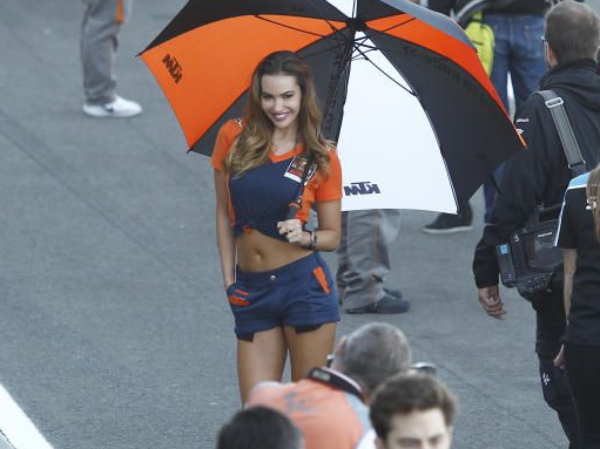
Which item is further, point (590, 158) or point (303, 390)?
point (590, 158)

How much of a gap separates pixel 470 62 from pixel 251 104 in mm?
1072

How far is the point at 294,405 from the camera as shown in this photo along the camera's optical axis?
10.9 m

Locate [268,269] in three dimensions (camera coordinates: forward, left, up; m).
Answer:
(14.91, 0.13, -0.18)

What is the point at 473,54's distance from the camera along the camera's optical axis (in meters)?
15.4

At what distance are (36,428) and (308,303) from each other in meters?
3.35

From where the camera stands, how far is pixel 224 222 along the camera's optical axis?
15.2m

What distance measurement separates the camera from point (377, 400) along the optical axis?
10.0 metres

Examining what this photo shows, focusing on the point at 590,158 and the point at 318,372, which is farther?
the point at 590,158

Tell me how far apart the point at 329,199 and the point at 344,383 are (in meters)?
4.14

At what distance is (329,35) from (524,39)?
22.1 ft

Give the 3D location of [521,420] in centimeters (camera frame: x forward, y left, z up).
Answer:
(1824, -110, -97)

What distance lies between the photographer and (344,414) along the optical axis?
1080cm

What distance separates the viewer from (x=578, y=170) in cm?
1548

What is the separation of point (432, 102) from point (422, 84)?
99 millimetres

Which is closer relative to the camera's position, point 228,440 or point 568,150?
point 228,440

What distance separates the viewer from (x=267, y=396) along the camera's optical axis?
11.1 meters

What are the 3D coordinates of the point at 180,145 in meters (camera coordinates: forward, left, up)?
(26.56, 0.86, 0.57)

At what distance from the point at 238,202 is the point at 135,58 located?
1495 centimetres

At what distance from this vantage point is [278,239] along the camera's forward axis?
585 inches

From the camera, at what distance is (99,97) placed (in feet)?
89.5
